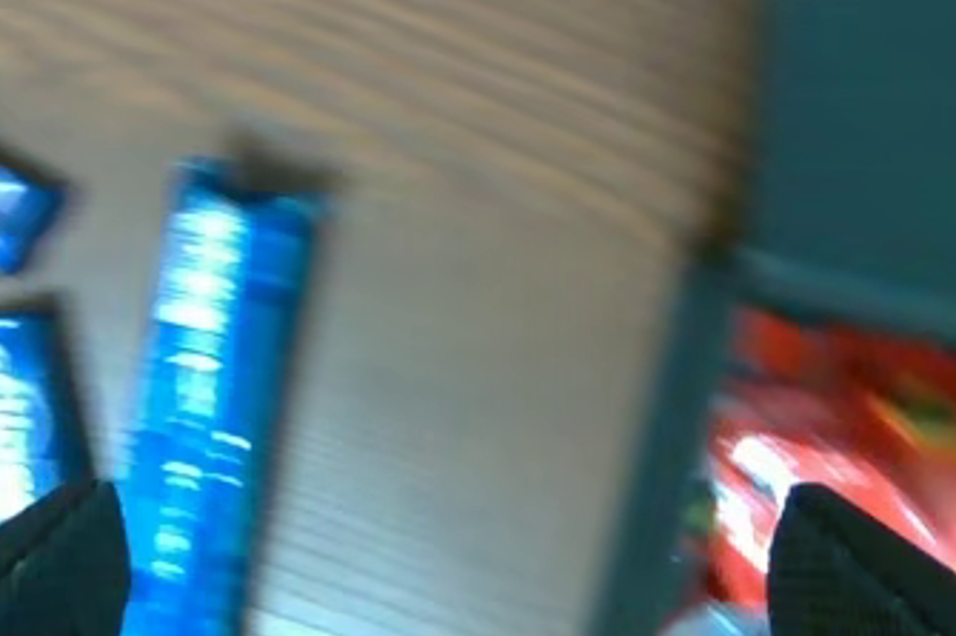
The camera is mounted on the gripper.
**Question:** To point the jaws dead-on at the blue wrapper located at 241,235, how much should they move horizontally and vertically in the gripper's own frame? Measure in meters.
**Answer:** Go 0.065 m to the left and 0.070 m down.

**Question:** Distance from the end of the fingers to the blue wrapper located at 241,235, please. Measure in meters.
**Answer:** 0.218 m, roughly.

